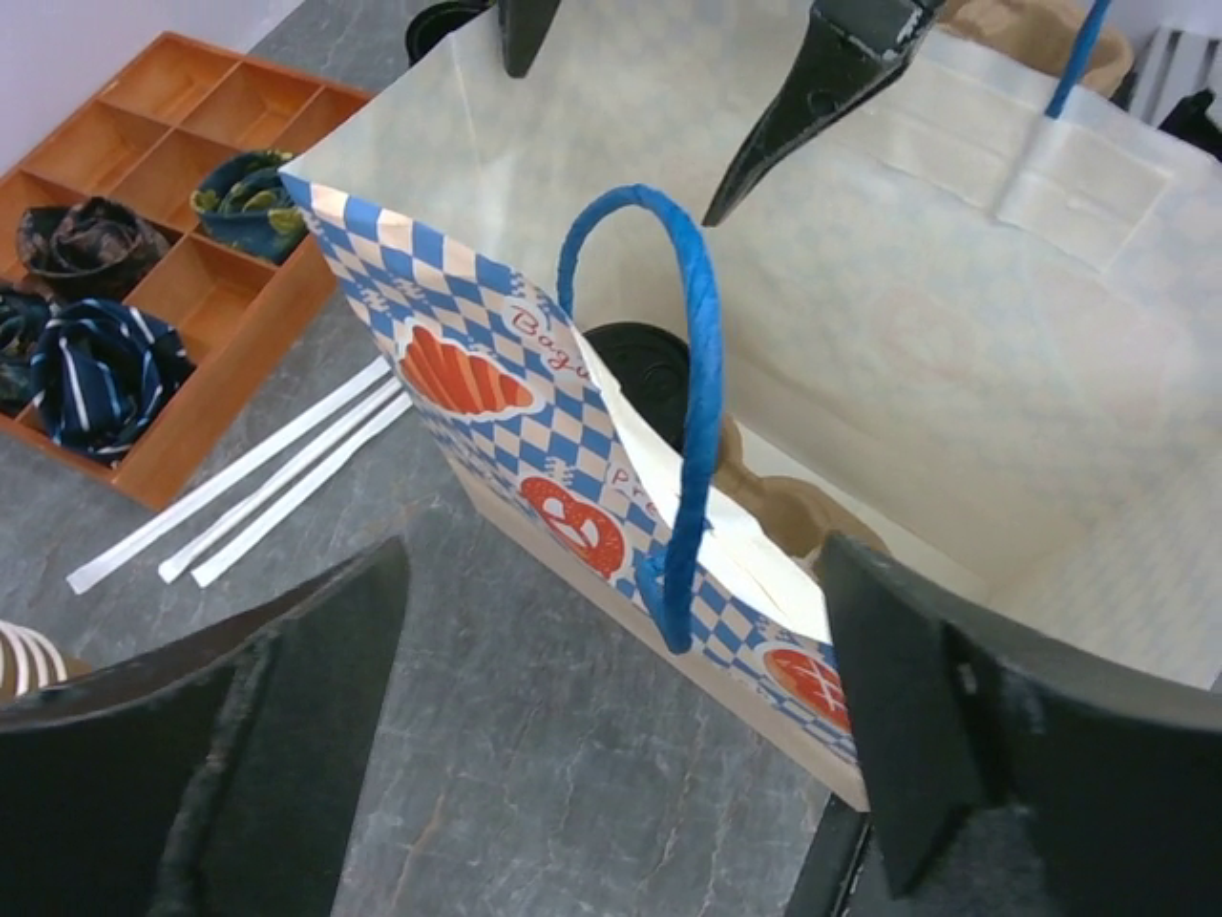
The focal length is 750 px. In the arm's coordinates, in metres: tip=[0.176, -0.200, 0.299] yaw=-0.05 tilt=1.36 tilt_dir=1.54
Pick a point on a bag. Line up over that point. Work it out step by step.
Bag: pixel (969, 333)
Where the gripper would land: (656, 742)
Gap right in the image ≈ 0.135 m
Gap up in the image ≈ 0.134 m
Image right, in the arm's axes = (cos(yaw), sin(yaw)) = (cos(-0.05), sin(-0.05)) = (0.999, -0.050)
Image up, in the arm's axes = (-sin(yaw), cos(yaw)) = (0.050, 0.999)
Move = gap right · image right + gap up · image up = 0.135 · (0.999, -0.050) + 0.134 · (0.050, 0.999) = (0.142, 0.127) m
New position = tip + move = (0.176, -0.200) + (0.142, 0.127) = (0.318, -0.073) m
Distance to move = √(0.142² + 0.127²) = 0.191 m
Lined up before moving (within 0.02 m)? 0.191 ≥ 0.02, so no
